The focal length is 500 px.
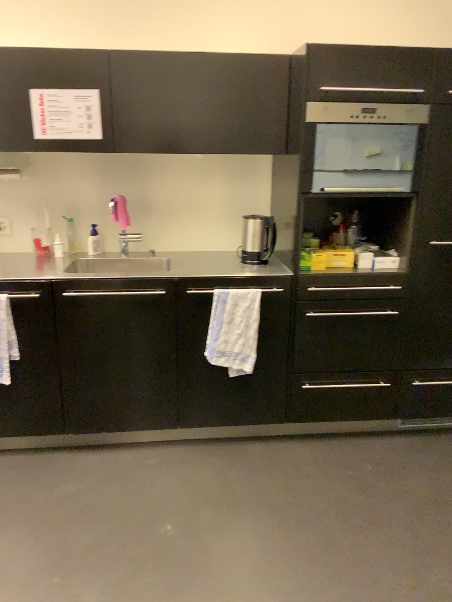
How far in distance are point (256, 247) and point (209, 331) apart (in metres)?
0.50

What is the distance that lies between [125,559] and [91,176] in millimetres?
1878

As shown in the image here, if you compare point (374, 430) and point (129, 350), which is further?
point (374, 430)

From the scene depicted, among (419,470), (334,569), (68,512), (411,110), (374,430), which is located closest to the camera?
(334,569)

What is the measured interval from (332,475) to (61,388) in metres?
1.34

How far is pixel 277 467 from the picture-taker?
238cm

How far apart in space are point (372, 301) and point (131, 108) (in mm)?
1463

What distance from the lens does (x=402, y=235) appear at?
7.87 ft

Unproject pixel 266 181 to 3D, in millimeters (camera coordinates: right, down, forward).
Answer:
(233, -644, 2836)

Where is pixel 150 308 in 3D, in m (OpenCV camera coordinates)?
(-0.35, 0.06, 2.32)

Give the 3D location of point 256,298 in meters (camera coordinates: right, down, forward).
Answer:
(0.15, 0.02, 2.37)

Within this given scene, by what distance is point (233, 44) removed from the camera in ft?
8.48

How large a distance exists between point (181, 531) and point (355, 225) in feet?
5.90

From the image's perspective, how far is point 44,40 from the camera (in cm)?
249

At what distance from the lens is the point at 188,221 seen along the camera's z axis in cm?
284

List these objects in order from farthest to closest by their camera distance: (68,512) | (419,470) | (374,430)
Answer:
(374,430), (419,470), (68,512)

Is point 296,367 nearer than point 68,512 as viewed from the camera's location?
No

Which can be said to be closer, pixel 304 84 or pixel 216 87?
pixel 304 84

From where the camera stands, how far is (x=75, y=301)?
2.27 meters

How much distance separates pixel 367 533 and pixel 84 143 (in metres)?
2.08

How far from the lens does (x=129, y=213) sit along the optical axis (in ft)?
9.16

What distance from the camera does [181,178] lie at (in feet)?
9.12

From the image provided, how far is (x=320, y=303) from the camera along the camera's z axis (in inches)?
95.2
